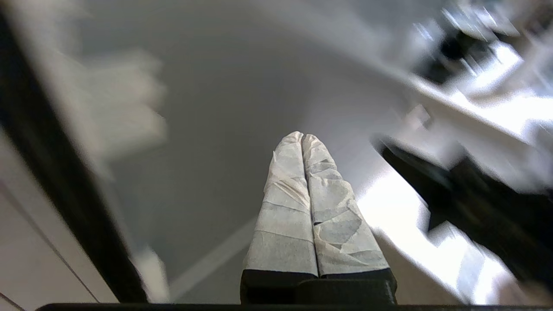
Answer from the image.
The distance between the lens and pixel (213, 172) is 249 mm.
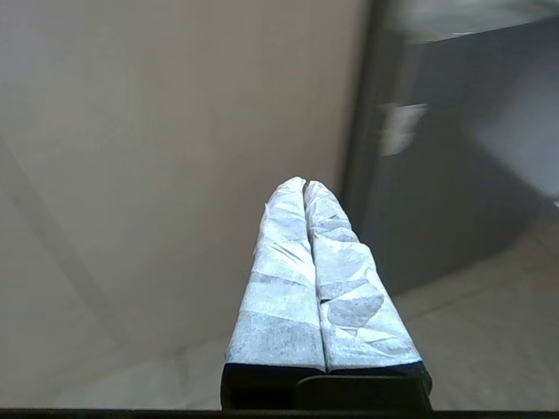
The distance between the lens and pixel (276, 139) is 633 mm.
